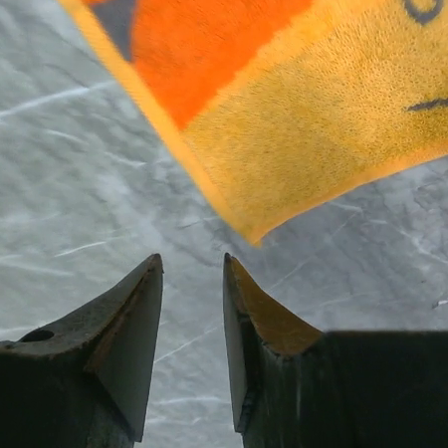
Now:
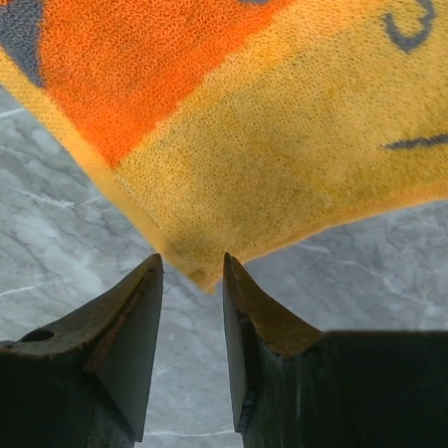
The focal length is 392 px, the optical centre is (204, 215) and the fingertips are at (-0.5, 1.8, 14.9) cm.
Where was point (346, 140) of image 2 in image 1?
[375, 103]
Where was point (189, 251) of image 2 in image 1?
[239, 206]
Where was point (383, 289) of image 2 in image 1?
[413, 249]
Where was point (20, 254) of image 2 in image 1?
[97, 210]
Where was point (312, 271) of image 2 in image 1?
[347, 229]
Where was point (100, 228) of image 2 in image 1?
[165, 186]
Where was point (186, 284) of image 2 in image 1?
[236, 240]
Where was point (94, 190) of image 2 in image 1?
[162, 151]
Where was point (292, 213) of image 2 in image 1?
[329, 171]
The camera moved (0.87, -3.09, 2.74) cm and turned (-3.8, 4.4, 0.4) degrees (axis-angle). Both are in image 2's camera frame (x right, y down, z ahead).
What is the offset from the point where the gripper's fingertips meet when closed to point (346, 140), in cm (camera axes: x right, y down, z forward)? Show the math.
Match in image 1: (375, 103)
Lens distortion: small
Corrected for the turn = (375, 103) rotated by (3.8, -4.4, -0.4) degrees = (343, 77)
Disparity in y = 77 - 140 = -63 px
Pixels from centre = 77 - 215 = -138 px
Depth = (focal length · move down - pixels from centre · move ahead) / disparity = (392 · (-3.09) - (-138) · 2.74) / (-63) = (-1211.28 - (-378.12)) / (-63) = -833.16 / (-63) = 13.2 cm
Right of the camera = (x - centre x) · depth / focal length = (346 - 204) · 13.2 / 392 = 4.8 cm
Down from the camera = (y - centre y) · depth / focal length = (140 - 215) · 13.2 / 392 = -2.5 cm
From the fingertips = (right, down, depth) - fingertips = (4.8, -2.5, 13.2) - (-0.5, 1.8, 14.9) = (5.3, -4.3, -1.7) cm
Would the fingertips close on that exact spot? no
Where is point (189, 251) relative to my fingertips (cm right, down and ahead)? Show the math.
Match in image 1: (239, 206)
Lens distortion: small
Corrected for the turn = (239, 206) rotated by (3.8, -4.4, -0.4) degrees = (209, 180)
Disparity in y = 180 - 251 = -71 px
Pixels from centre = 180 - 215 = -35 px
Depth = (focal length · move down - pixels from centre · move ahead) / disparity = (392 · (-3.09) - (-35) · 2.74) / (-71) = (-1211.28 - (-95.9)) / (-71) = -1115.38 / (-71) = 15.7 cm
Right of the camera = (x - centre x) · depth / focal length = (189 - 204) · 15.7 / 392 = -0.6 cm
Down from the camera = (y - centre y) · depth / focal length = (251 - 215) · 15.7 / 392 = 1.4 cm
From the fingertips = (right, down, depth) - fingertips = (-0.6, 1.4, 15.7) - (-0.5, 1.8, 14.9) = (-0.1, -0.4, 0.8) cm
Would the fingertips close on that exact spot? maybe
